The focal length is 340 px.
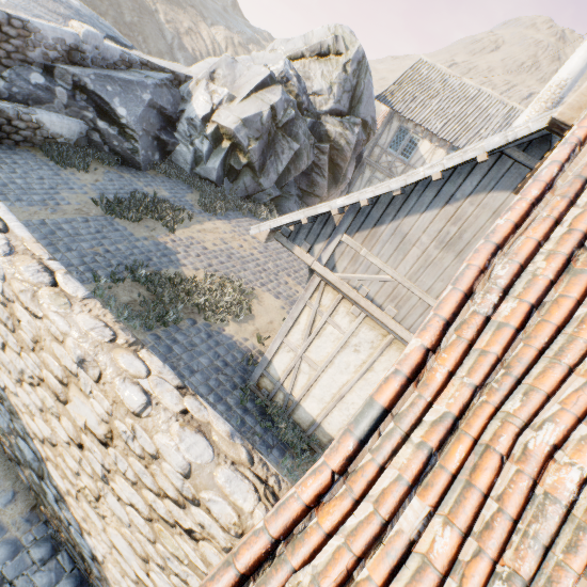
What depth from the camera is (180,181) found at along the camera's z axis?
518 inches

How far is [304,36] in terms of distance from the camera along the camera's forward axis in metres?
16.7

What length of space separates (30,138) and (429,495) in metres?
12.9

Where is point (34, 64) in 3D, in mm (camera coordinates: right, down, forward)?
(-7268, -6404, 9754)

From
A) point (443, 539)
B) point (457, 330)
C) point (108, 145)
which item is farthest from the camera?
point (108, 145)

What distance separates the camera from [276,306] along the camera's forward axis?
9518 millimetres

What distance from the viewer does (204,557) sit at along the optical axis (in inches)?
87.5

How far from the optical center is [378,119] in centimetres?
3386

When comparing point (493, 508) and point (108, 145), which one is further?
point (108, 145)

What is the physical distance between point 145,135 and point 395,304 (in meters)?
11.4

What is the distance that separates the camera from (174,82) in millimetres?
13954

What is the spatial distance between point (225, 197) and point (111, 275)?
7354 millimetres

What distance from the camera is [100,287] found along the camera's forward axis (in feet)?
21.9

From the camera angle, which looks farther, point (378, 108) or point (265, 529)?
point (378, 108)

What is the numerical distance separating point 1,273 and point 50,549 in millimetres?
3134

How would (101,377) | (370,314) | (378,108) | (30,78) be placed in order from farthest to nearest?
1. (378,108)
2. (30,78)
3. (370,314)
4. (101,377)

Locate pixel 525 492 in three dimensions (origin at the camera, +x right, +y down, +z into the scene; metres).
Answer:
(1.20, 1.03, 1.74)

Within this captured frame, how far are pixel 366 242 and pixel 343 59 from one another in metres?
14.8

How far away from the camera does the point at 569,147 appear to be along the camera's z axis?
2.53m

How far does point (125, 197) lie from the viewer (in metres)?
10.3

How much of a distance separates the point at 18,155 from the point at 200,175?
5.81 meters

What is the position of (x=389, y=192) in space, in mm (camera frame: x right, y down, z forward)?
(1205, -1264, 4381)

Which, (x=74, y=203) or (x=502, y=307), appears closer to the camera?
(x=502, y=307)
